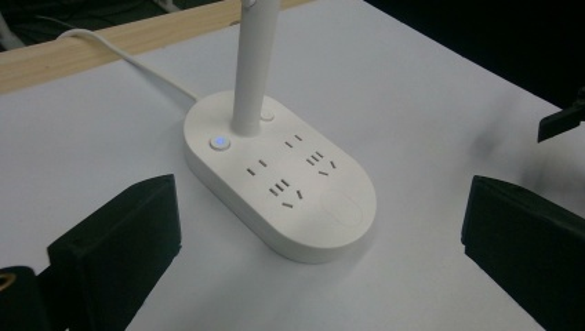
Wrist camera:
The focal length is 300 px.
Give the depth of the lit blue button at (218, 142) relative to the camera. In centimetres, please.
23.5
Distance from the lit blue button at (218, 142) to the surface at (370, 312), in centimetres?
16.9
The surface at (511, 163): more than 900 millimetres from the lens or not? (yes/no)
No
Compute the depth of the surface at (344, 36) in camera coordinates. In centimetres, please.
45.4
